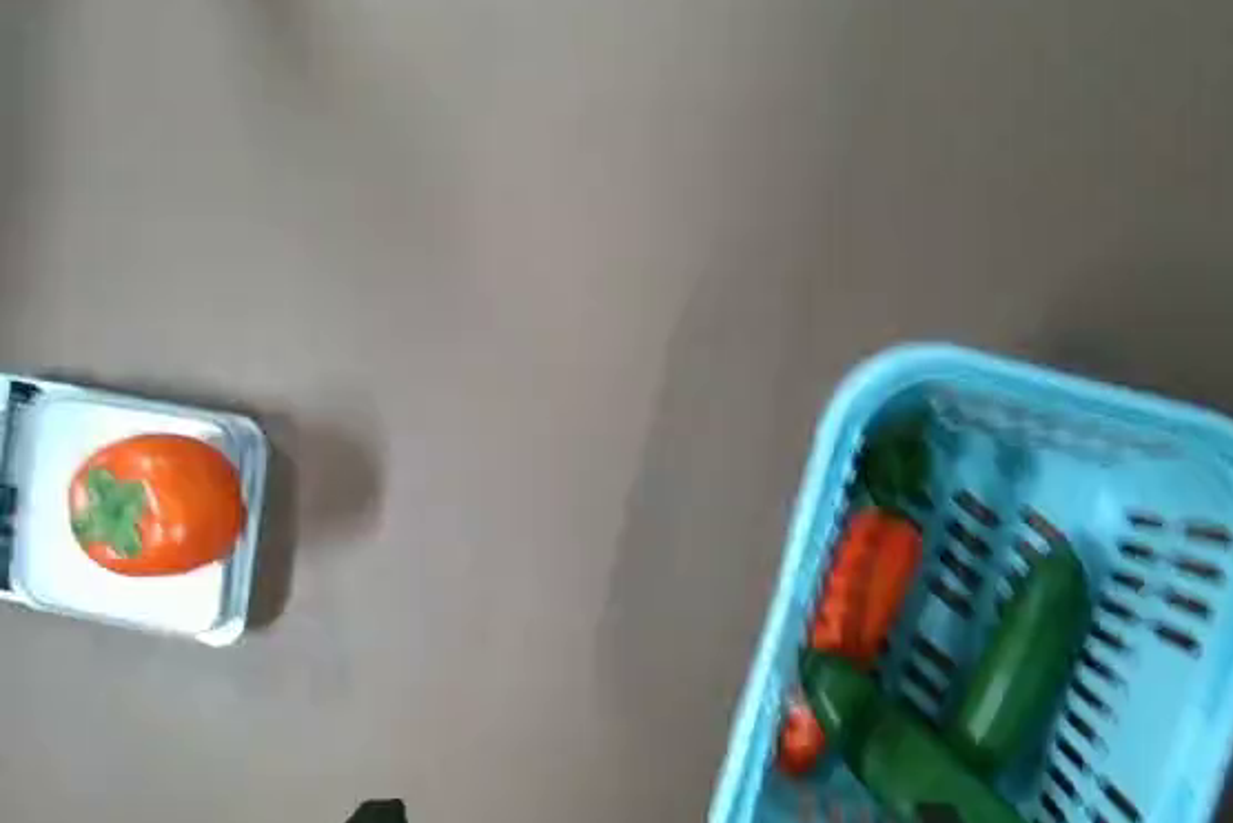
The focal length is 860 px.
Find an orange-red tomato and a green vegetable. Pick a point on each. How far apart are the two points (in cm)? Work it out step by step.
Orange-red tomato: at (156, 500), depth ≈ 46.4 cm
Green vegetable: at (1023, 671), depth ≈ 47.2 cm
Offset across the image ≈ 48.3 cm
Depth offset = 47.2 − 46.4 = 0.8 cm
Distance = √(offset across the image² + depth offset²) = √(48.3² + 0.8²) = 48.3 cm
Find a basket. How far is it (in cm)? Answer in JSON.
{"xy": [1176, 504], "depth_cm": 42.6}
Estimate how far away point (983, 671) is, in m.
0.483
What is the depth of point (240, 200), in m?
0.551
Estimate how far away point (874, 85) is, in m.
0.502
